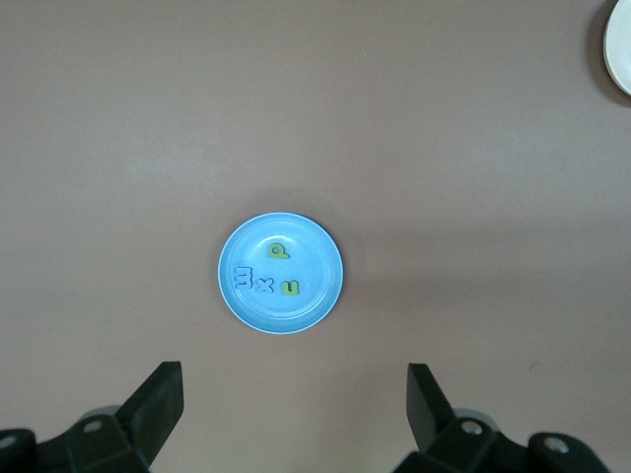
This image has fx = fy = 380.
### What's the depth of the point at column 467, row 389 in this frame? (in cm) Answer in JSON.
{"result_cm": 66.9}

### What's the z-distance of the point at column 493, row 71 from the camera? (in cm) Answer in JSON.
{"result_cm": 60.5}

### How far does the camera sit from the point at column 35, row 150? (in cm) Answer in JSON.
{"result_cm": 60.4}

